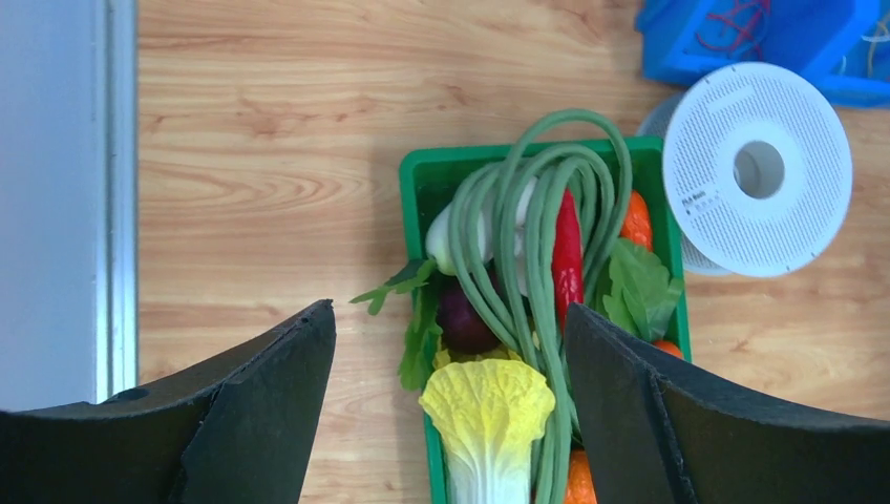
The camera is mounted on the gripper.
**Question:** Which direction and how far sideways to align the fingertips with the green tray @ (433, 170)?
**Answer:** left by 0.016 meters

**Question:** Is the pale-grey perforated round plastic spool @ (758, 160) found on the right side of the jaws from the camera's view?
A) No
B) Yes
**Answer:** B

**Question:** What advance is still needed to bring the fingertips level with the green tray?
A) 0.960 meters
B) 0.223 meters
C) 0.107 meters
D) 0.462 meters
**Answer:** B

